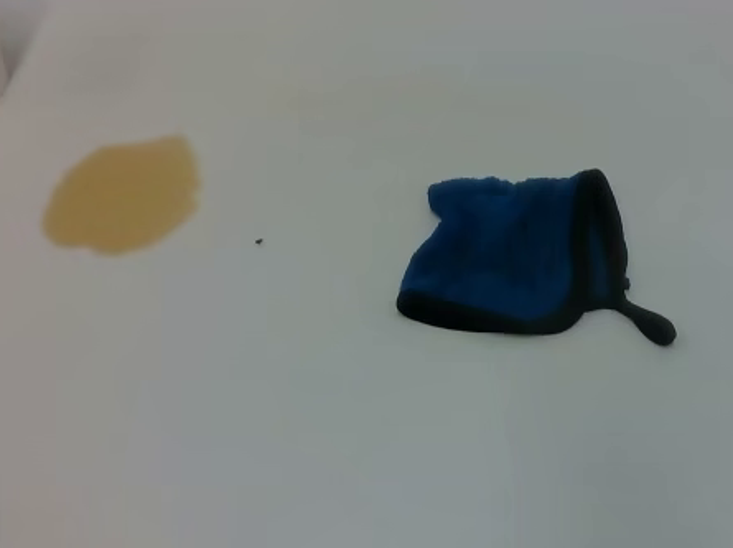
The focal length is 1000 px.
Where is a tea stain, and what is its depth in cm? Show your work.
Position in the image: (121, 193)
Edge pixels: (45, 209), (200, 186)
Size in the image = √((200 − 45)² + (209 − 186)²) = 157 px
True size ≈ 9.2 cm
Distance = focal length × true size ÷ size in the image = 1000 × 9.2 ÷ 157 = 58.6 cm
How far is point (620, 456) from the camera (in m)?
0.52
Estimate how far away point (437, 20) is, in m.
0.70
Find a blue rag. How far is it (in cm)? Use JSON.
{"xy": [516, 257], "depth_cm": 58.0}
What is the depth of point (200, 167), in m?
0.62
